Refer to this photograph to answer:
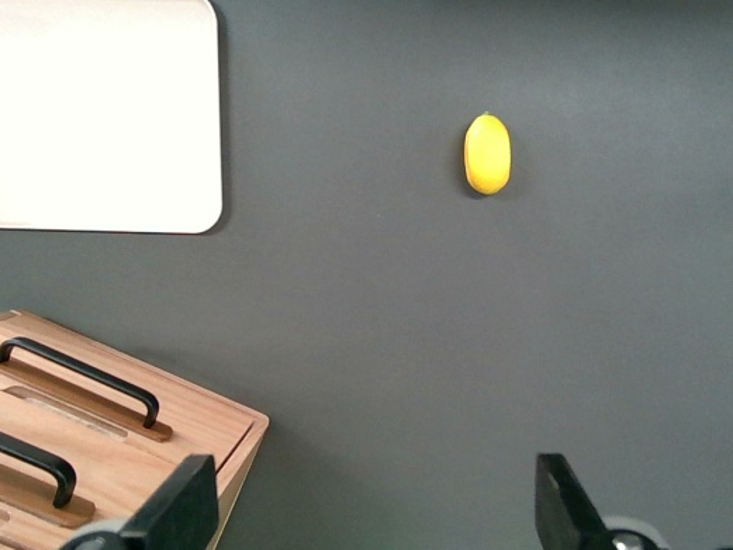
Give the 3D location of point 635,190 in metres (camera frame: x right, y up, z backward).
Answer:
(0.305, 0.096, -0.594)

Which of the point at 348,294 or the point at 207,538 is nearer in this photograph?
the point at 207,538

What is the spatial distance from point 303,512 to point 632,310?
1.551ft

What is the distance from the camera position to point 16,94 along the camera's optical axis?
2.079ft

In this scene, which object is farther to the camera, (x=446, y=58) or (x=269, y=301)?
(x=269, y=301)

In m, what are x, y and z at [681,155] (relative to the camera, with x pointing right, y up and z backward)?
(0.355, 0.135, -0.584)

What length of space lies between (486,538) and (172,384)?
16.85 inches

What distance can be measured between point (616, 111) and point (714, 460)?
440 mm

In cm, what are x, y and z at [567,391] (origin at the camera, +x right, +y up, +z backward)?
(24.2, -14.0, -63.4)

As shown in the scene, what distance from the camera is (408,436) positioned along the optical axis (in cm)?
65.8

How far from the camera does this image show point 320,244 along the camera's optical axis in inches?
24.86

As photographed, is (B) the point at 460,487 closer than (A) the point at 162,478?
No

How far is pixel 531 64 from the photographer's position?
0.584 metres

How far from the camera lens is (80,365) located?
21.12 inches

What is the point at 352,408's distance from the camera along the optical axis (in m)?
0.658

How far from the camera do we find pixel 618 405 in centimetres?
63.2

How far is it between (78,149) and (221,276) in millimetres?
215

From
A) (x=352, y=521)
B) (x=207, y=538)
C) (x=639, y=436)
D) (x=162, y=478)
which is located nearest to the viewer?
(x=207, y=538)

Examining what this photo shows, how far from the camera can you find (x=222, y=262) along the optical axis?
2.112ft

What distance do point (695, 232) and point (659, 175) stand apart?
0.264 ft

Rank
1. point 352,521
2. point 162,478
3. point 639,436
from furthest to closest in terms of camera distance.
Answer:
point 352,521 > point 639,436 > point 162,478

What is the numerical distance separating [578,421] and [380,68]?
474 mm

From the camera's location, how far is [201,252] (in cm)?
64.4
